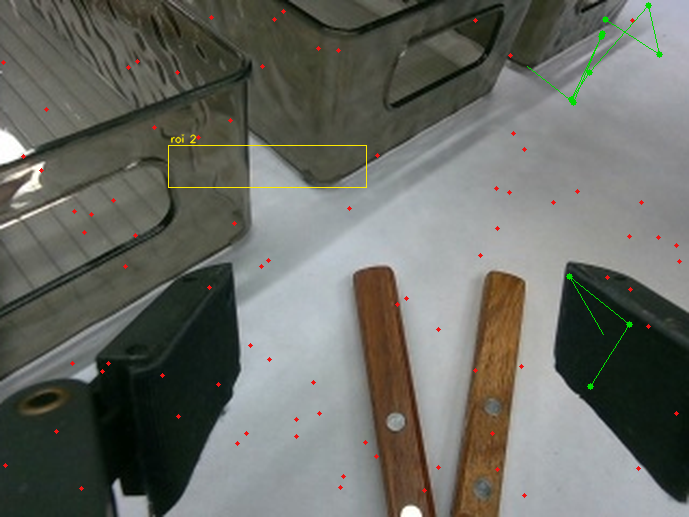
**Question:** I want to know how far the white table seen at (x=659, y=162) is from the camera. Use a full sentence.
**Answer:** The distance between the lens and the white table seen at (x=659, y=162) is 0.268m.

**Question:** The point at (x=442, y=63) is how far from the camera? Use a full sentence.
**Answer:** In this image, the depth of the point at (x=442, y=63) is roughly 0.291m.

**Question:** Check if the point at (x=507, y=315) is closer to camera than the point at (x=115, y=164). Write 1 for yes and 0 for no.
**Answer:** 0

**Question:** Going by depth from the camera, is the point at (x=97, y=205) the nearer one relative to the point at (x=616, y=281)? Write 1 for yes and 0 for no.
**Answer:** 0

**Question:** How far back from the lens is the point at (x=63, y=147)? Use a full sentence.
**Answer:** The distance from the camera to the point at (x=63, y=147) is 0.112m.

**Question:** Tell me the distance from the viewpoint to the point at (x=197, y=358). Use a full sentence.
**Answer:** The point at (x=197, y=358) is at a depth of 0.079m.

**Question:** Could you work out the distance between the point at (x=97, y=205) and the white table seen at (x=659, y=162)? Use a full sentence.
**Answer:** Measured point to point, the point at (x=97, y=205) and the white table seen at (x=659, y=162) are 0.299m apart.

